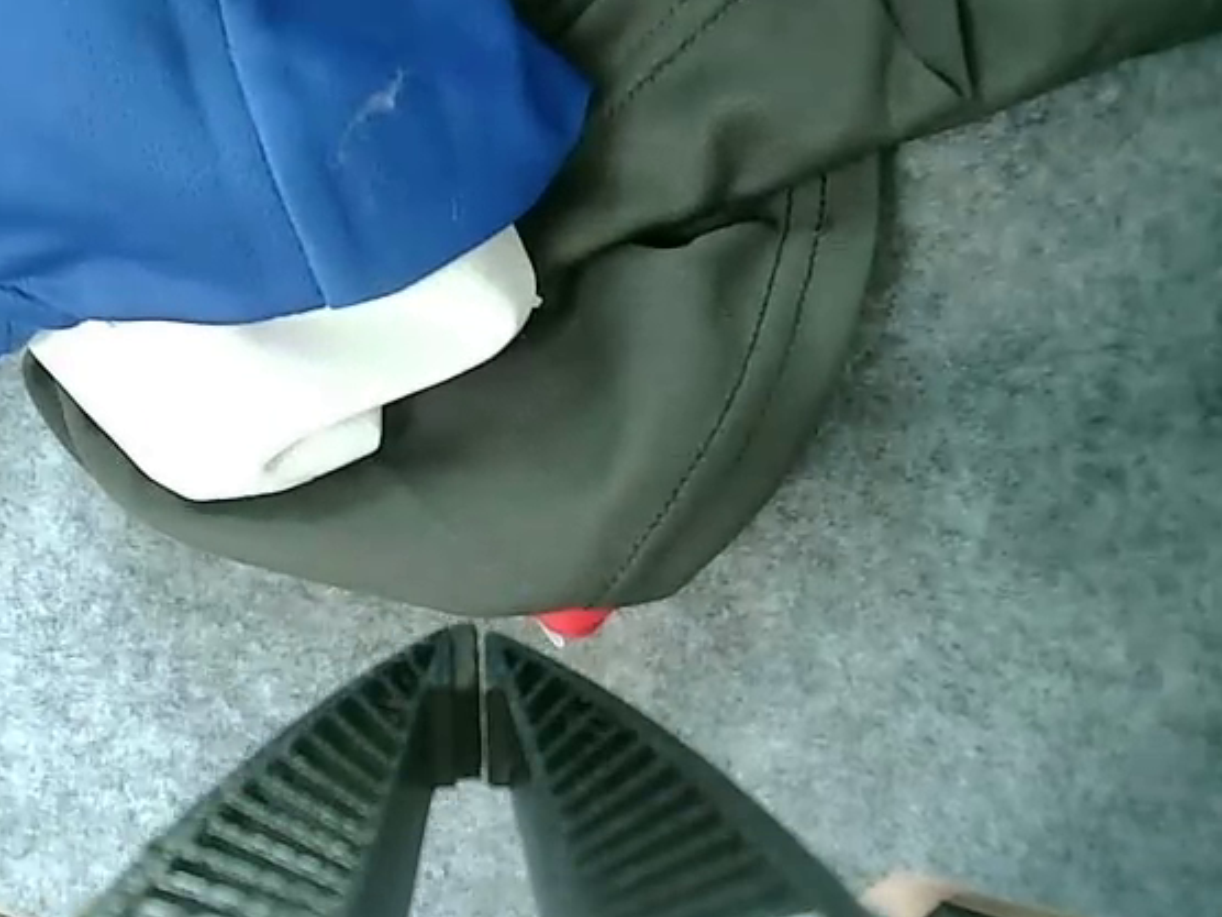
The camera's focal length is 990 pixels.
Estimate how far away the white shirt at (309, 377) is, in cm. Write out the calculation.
True size ≈ 8.4 cm
Edges: (99, 426), (517, 330)
Apparent size = √((517 - 99)² + (426 - 330)²) = 429 px
Distance = focal length · true size / apparent size = 990 · 8.4 / 429 = 19.4 cm
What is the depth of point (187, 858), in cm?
8.9
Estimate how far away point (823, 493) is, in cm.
20.7
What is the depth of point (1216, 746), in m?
0.188
